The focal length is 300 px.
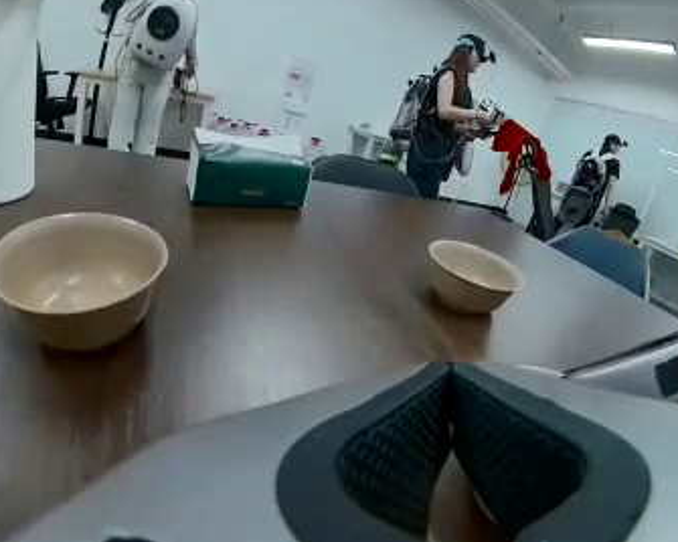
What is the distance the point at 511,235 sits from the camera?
0.667 meters

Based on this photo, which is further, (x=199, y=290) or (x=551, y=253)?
(x=551, y=253)

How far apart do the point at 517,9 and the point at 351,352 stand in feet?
15.931

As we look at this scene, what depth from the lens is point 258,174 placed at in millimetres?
413

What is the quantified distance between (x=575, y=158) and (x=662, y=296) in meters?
2.409

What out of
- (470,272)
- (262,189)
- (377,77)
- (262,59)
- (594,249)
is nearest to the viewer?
(470,272)

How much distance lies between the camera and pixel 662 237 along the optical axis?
8.084 ft

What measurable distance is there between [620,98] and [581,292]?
4.839 metres

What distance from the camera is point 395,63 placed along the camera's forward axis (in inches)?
114.69

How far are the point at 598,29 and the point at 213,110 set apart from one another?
5184 mm

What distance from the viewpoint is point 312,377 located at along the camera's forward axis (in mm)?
213

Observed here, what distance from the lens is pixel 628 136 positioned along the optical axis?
2681 millimetres

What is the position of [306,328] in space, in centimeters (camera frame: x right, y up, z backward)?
(-2.6, -4.5, -25.4)

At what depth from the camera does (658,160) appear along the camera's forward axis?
2368 mm

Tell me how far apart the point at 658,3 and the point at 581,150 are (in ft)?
7.771

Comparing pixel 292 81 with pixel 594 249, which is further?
pixel 292 81

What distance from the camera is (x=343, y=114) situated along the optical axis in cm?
303.7

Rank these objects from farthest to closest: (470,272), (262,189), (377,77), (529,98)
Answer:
(529,98), (377,77), (262,189), (470,272)

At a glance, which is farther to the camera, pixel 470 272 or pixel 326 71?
pixel 326 71

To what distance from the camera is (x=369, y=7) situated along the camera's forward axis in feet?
8.219

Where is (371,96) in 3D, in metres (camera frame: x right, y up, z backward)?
(0.265, 1.905, -3.035)

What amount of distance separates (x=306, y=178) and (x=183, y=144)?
2.989m

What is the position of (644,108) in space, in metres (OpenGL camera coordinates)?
(4.056, 2.164, -2.393)
